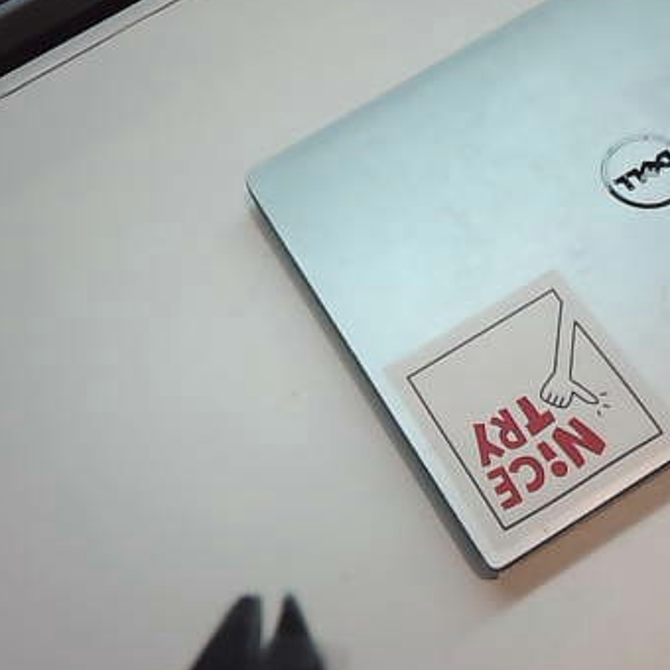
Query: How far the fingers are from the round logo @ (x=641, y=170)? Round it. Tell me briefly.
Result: Estimated at 37 cm.
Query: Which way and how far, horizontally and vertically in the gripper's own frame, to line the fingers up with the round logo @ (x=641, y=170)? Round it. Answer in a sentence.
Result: You'd move 14 cm to the right and 8 cm down.
